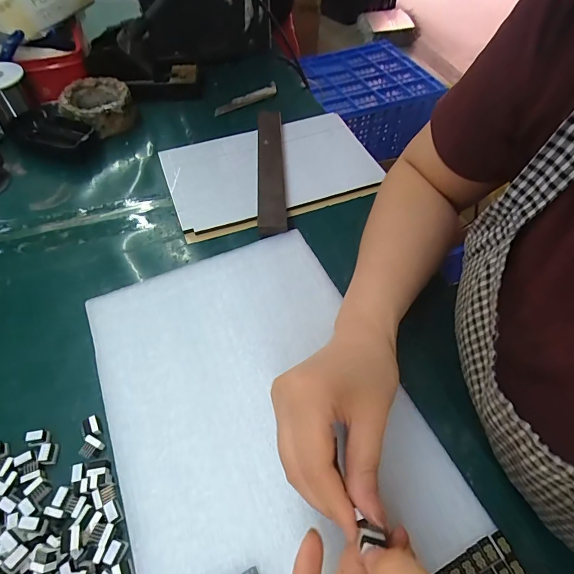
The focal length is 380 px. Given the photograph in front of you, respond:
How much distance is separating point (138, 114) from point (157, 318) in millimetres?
322

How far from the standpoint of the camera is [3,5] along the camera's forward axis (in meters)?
0.466

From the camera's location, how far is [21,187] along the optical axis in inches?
17.19

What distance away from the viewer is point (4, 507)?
0.809ft

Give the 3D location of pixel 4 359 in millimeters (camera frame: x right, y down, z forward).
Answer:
(-234, 60, 315)

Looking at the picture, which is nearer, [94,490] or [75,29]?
[94,490]

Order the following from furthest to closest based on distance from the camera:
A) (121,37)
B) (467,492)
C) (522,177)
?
1. (121,37)
2. (467,492)
3. (522,177)

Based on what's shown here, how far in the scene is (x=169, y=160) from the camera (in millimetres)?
461

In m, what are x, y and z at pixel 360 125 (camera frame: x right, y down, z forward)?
(0.220, -0.484, 1.140)

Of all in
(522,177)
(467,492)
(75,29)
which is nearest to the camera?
(522,177)

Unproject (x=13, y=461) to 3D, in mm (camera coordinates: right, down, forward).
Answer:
(-189, 121, 262)

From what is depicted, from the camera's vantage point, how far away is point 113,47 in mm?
500

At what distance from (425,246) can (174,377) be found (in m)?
0.230

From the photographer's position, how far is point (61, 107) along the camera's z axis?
46.7 centimetres

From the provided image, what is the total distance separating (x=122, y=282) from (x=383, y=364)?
259 millimetres

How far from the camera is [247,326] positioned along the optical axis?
324 millimetres

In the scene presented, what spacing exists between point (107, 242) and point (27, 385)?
151 millimetres

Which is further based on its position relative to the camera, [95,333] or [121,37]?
[121,37]

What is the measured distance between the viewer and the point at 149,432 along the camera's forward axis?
273 mm

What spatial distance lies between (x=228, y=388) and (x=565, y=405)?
21.0 centimetres

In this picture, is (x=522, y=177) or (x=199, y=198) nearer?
(x=522, y=177)

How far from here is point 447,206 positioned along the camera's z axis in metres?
0.328

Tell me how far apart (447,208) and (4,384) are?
1.288 ft
